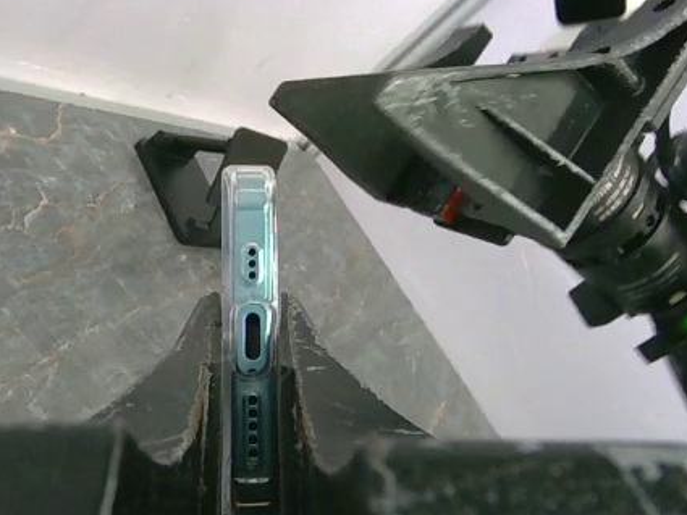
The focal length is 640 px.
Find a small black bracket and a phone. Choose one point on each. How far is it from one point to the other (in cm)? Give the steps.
Small black bracket: pixel (188, 199), depth: about 56.4 cm
Phone: pixel (249, 184), depth: about 12.7 cm
Difference across the image: about 6.8 cm
Depth difference = 56.4 - 12.7 = 43.7 cm
Total distance = sqrt(difference across the image^2 + depth difference^2) = sqrt(6.8^2 + 43.7^2) = 44.2 cm
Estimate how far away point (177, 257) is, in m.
0.51
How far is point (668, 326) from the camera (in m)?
0.29
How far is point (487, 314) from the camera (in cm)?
78.3
